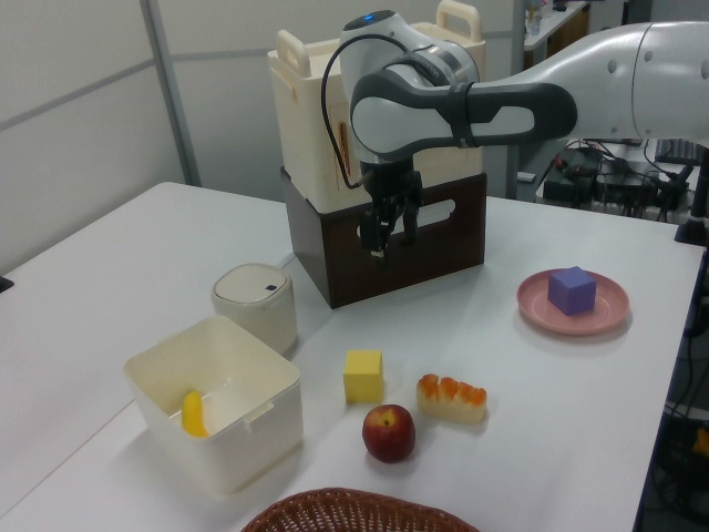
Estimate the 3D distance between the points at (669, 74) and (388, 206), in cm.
43.2
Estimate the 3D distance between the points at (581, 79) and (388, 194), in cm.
34.7
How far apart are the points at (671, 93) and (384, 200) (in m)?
0.423
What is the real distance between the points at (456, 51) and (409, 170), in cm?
18.5
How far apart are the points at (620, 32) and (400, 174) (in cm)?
35.0
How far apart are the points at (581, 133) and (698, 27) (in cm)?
13.5
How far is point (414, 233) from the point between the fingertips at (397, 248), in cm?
4.4
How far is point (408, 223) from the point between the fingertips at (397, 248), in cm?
4.8
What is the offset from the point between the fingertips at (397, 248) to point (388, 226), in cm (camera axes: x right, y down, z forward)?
-1.7, -3.0, -7.0
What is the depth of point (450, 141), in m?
0.723
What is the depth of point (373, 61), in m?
0.824
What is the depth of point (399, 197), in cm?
97.8
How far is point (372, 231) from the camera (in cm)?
93.7
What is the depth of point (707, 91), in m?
0.590
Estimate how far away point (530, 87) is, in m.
0.654
